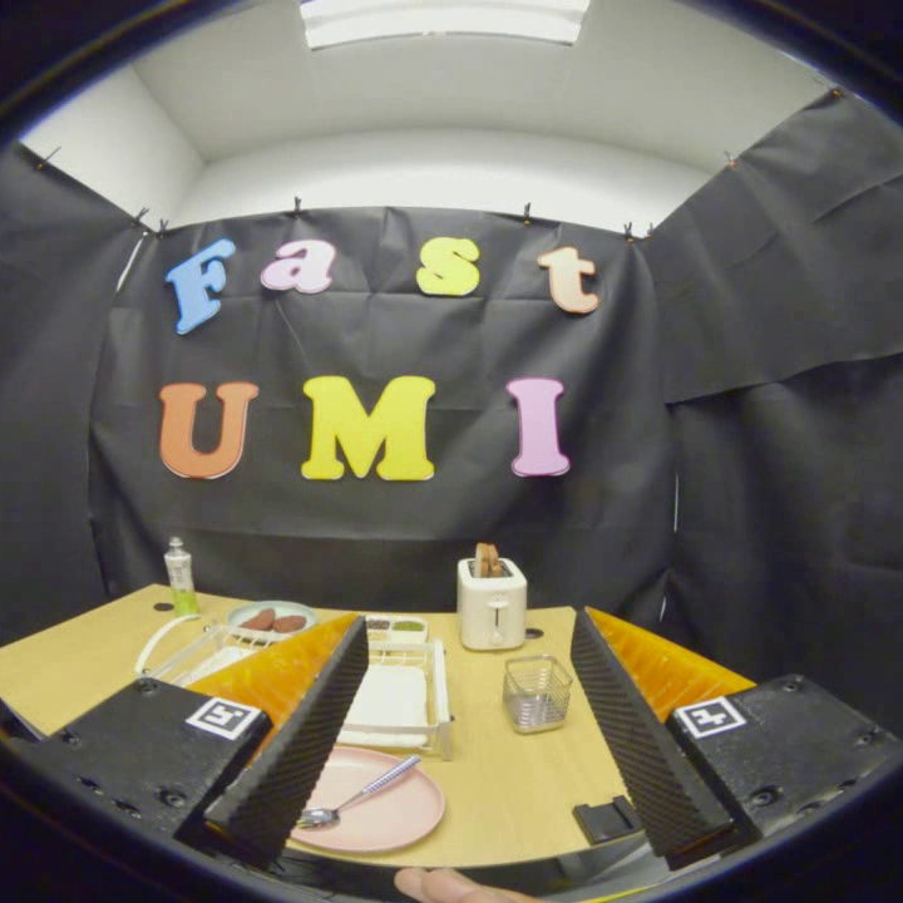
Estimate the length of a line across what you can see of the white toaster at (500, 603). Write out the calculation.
Physical size ≈ 12.5 cm
Endpoints: (458, 603), (526, 603)
Size in pixels = 526 - 458 = 68 px
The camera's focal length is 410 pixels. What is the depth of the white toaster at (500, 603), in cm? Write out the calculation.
Depth = focal length * physical size / size in pixels = 410 * 12.5 / 68 = 75.4 cm
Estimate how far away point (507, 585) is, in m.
0.705
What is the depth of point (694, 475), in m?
1.029
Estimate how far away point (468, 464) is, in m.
1.064
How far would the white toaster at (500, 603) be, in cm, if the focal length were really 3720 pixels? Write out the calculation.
Depth = focal length * physical size / size in pixels = 3720 * 12.5 / 68 = 683.8 cm
